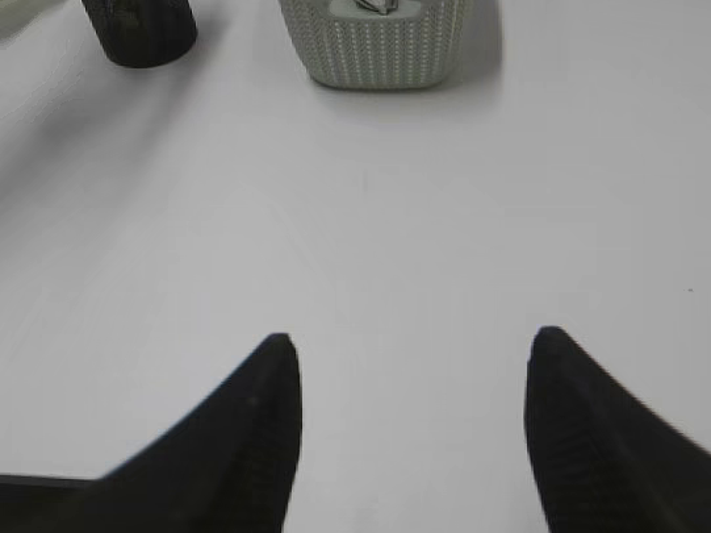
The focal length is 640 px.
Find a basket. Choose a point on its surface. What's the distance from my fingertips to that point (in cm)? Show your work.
Where the fingertips would meet: pixel (417, 382), depth ≈ 12.1 cm
Basket: pixel (348, 46), depth ≈ 46.7 cm
Ahead = object depth - fingertip depth = 46.7 - 12.1 = 34.6 cm
Right of the fingertips ≈ -5.3 cm
Down from the fingertips ≈ -17.0 cm
Total distance = √(ahead² + right² + down²) = √(34.6² + (-5.3)² + (-17.0)²) = 38.9 cm
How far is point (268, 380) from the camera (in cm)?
9.7
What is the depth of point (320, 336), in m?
0.379
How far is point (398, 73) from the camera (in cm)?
48.8
